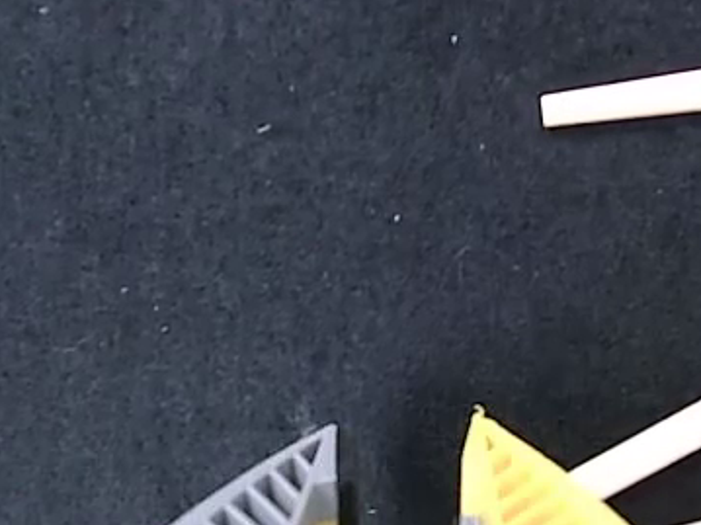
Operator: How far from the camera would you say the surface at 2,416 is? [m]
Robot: 0.145 m
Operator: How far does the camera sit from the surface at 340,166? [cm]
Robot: 13.6 cm
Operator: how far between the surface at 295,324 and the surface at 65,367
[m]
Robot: 0.038 m
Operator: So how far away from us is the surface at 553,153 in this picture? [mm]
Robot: 129 mm
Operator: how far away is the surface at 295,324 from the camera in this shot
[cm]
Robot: 13.6 cm
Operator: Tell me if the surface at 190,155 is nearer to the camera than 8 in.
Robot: yes
